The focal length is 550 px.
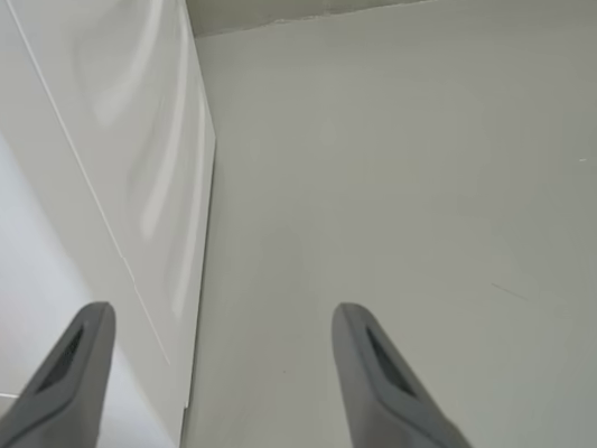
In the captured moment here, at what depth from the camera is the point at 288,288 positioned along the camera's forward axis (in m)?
0.514

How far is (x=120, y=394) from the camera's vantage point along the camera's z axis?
0.320 meters

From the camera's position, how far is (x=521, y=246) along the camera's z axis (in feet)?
1.718

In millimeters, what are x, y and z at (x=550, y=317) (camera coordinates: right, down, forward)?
(195, 74, 471)

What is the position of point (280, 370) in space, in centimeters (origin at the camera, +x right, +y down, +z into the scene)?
(-1.6, 12.0, 45.5)

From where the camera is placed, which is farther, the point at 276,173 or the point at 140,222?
the point at 276,173

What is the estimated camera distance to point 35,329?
0.268 metres

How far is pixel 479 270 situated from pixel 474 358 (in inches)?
3.54

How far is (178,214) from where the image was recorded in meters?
0.446

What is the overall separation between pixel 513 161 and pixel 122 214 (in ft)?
1.428

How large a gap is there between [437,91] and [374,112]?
81 mm

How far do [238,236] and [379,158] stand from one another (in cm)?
18.2

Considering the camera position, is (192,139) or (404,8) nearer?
(192,139)

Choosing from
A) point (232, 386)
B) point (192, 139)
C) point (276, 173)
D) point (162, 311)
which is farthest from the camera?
point (276, 173)

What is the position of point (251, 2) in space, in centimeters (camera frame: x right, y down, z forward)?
(-7.3, -33.7, 84.3)

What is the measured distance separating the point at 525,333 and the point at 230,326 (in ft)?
0.777

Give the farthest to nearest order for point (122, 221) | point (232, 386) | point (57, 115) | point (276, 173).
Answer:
point (276, 173)
point (232, 386)
point (122, 221)
point (57, 115)

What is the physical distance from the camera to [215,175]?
63.7 cm

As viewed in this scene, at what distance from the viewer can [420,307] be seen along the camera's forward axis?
19.24 inches

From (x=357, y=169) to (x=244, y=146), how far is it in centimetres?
14.2

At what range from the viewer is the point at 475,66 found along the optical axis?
0.734 m

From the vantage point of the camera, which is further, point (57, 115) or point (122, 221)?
point (122, 221)

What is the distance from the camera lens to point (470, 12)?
2.714ft
